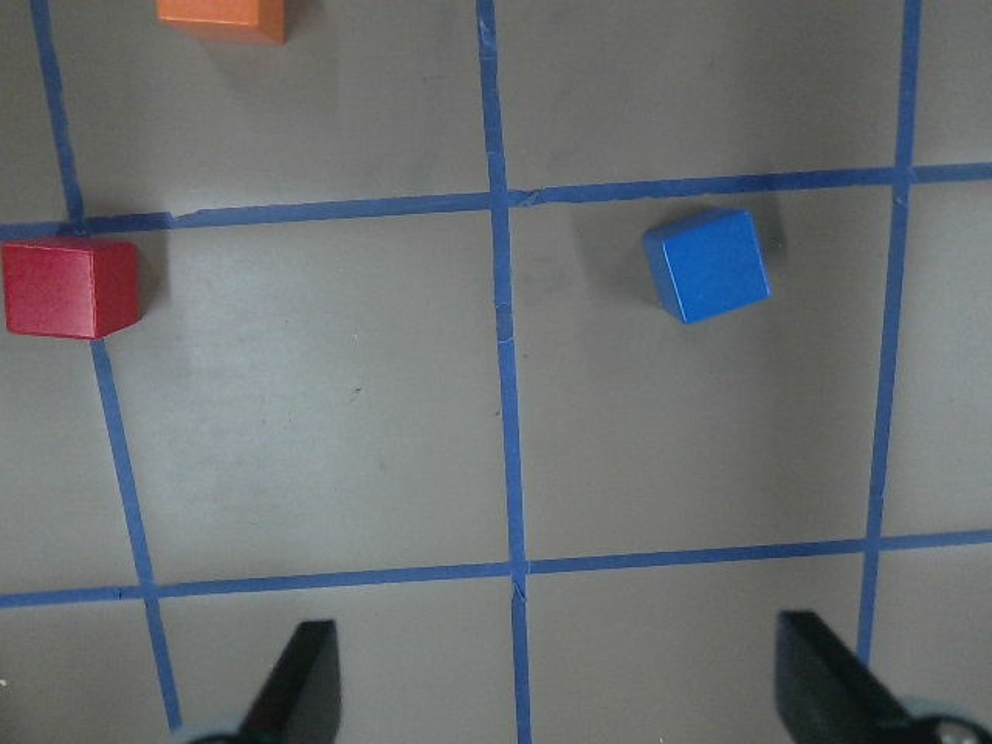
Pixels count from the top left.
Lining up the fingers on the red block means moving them 0.240 m to the left and 0.082 m up.
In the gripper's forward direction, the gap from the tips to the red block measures 0.228 m.
